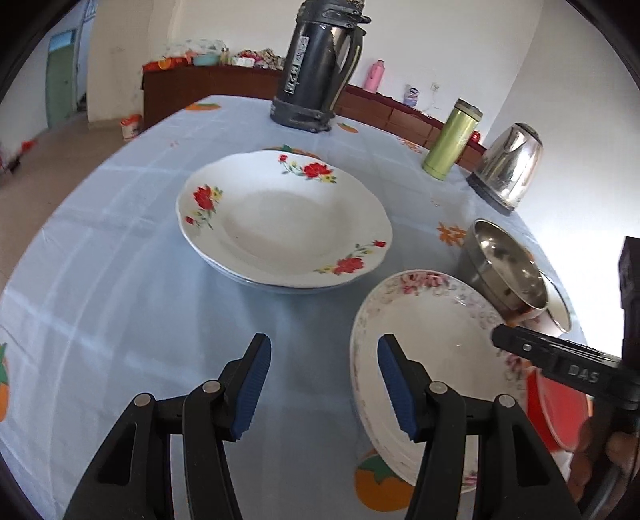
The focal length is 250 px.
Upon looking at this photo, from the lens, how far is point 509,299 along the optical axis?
174mm

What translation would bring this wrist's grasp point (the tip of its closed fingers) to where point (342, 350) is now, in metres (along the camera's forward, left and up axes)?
(0.031, -0.013, -0.016)

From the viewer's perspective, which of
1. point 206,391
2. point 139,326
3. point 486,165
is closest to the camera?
point 206,391

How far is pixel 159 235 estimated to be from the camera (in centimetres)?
17.5

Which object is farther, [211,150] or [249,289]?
[211,150]

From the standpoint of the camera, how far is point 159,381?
112 millimetres

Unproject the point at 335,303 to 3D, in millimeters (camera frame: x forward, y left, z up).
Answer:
(184, -9, -21)

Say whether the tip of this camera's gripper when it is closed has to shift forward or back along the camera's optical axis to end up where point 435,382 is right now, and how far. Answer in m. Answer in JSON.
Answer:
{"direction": "back", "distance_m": 0.055}

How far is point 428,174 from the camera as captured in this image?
450mm

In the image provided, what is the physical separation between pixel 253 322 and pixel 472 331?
187 mm

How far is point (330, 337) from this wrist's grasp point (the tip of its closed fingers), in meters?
0.036

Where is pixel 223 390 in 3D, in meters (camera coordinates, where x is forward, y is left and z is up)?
(0.072, 0.034, -0.039)

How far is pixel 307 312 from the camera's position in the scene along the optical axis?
0.173m

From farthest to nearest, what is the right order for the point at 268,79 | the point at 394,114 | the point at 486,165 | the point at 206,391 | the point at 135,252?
the point at 394,114, the point at 268,79, the point at 486,165, the point at 135,252, the point at 206,391

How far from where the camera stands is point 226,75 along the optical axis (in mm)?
1444

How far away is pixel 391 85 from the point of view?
1.763 metres

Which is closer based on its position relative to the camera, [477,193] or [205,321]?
[205,321]

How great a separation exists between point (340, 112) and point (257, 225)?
2061 mm

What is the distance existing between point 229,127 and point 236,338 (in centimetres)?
37.5

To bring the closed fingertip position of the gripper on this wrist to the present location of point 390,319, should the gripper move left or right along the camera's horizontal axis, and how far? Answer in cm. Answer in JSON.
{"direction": "right", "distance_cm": 5.0}

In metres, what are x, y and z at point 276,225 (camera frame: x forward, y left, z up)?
(0.210, 0.041, 0.044)

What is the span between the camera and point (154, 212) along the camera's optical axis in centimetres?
18.9

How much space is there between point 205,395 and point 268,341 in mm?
45

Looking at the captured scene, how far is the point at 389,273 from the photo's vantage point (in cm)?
22.2

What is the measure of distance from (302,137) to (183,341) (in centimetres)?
38.0

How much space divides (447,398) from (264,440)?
0.327ft

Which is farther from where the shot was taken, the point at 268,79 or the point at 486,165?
the point at 268,79
